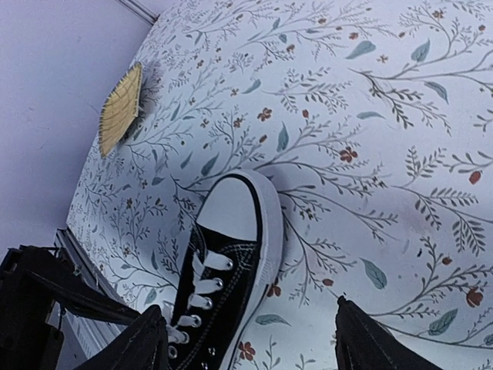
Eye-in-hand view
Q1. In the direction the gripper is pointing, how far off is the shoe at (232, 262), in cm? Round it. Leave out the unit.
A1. 8

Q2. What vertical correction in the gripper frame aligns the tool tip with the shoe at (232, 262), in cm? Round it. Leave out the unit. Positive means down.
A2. 4

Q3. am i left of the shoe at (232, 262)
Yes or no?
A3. No.

